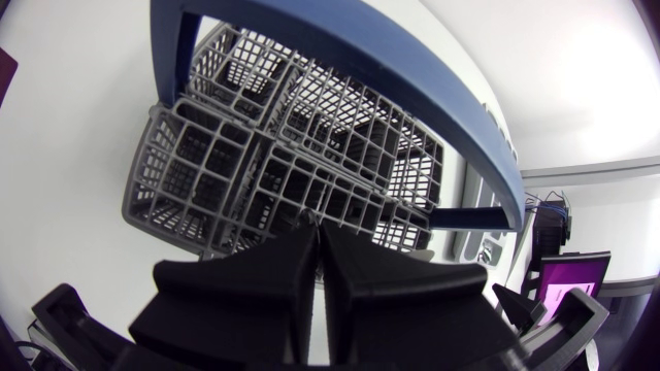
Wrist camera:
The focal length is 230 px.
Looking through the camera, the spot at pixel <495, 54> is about five hundred five millimetres away.
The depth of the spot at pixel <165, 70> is sixty-seven millimetres.
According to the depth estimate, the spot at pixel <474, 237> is four hundred seventeen millimetres from the camera.
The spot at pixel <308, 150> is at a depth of one hundred thirty-five millimetres.
